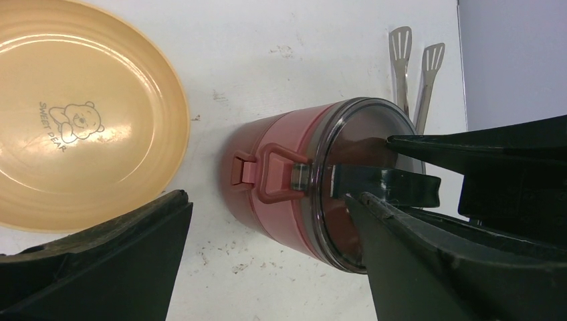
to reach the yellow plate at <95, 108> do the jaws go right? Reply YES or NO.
NO
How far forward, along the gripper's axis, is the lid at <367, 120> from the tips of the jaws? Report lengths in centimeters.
about 8.6 centimeters
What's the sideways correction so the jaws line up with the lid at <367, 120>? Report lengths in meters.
0.070 meters to the right
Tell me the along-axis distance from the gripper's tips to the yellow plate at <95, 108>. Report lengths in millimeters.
about 130 millimeters
